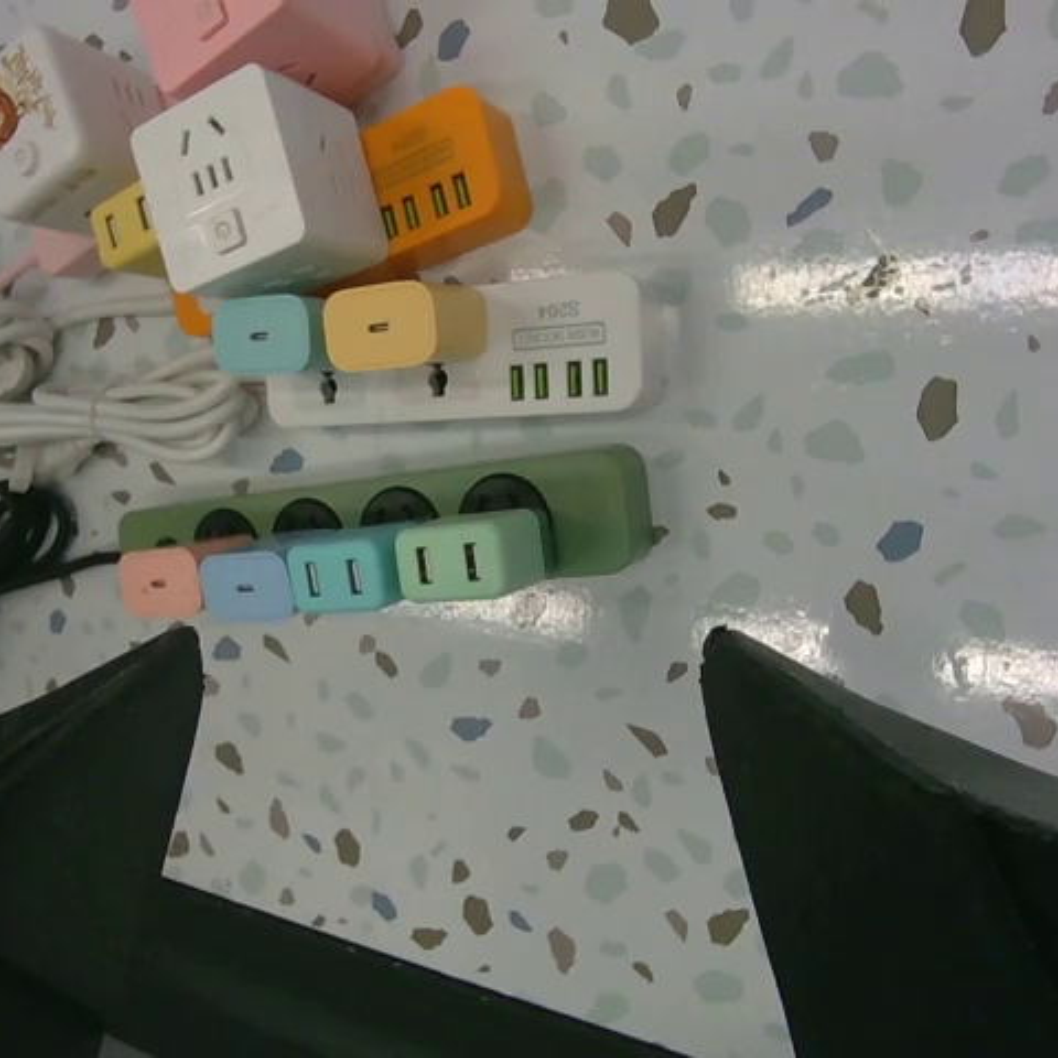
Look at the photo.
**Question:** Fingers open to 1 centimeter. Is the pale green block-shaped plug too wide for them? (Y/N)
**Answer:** Y

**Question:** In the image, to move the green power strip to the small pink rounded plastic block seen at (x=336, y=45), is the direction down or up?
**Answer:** up

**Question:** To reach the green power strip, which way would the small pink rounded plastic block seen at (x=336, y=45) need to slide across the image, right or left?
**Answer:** right

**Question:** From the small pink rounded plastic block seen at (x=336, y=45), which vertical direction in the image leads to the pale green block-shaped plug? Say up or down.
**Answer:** down

